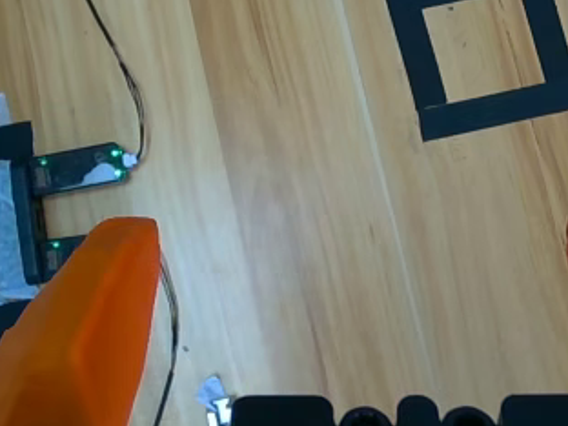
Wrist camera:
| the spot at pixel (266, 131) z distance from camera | 43.2 centimeters. |
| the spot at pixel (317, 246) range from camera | 42.5 centimeters. |
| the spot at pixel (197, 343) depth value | 42.3 centimeters. |
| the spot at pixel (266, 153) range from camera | 43.1 centimeters. |
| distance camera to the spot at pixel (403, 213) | 42.4 centimeters. |
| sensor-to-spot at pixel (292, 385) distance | 41.8 centimeters. |
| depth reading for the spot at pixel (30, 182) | 42.3 centimeters. |
